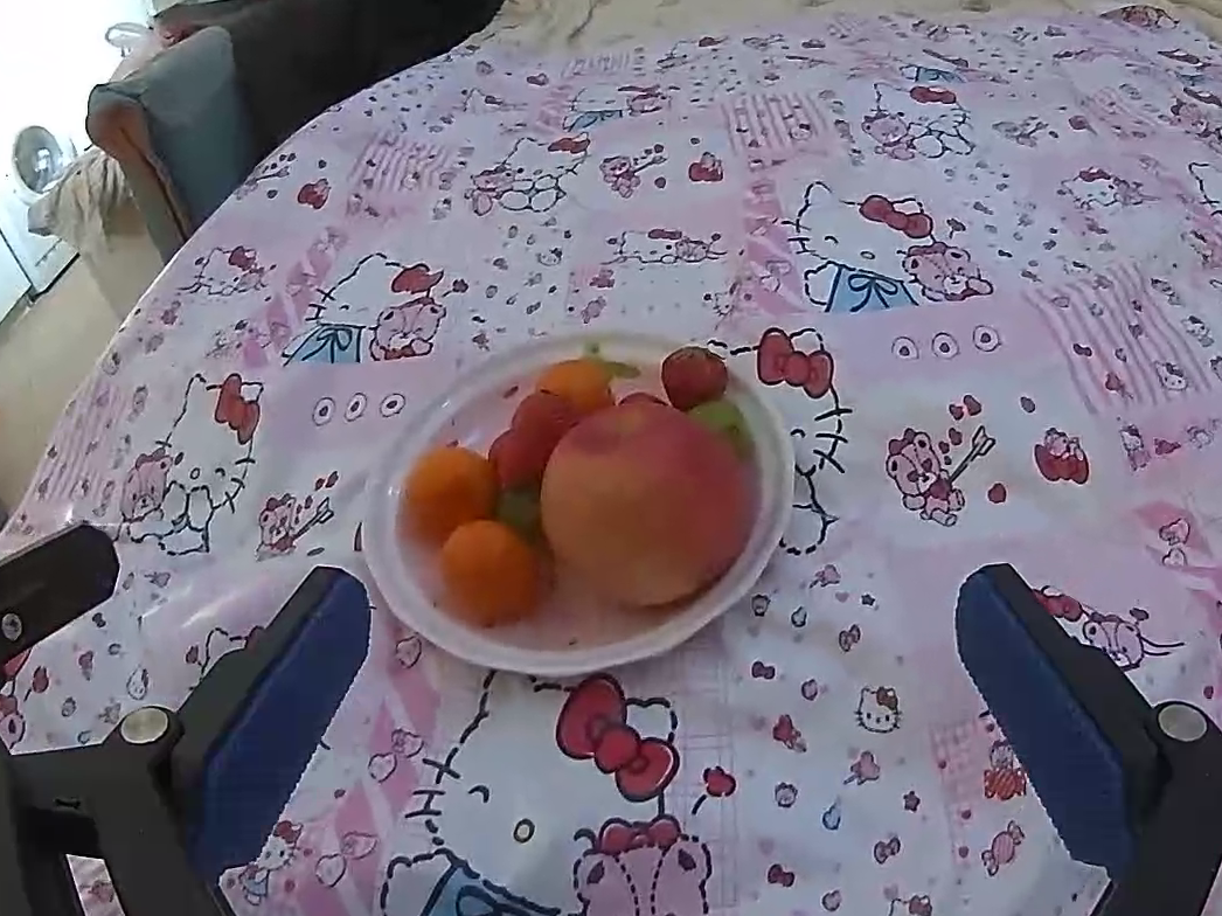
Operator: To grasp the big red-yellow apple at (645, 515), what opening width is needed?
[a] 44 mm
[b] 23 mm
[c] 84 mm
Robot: c
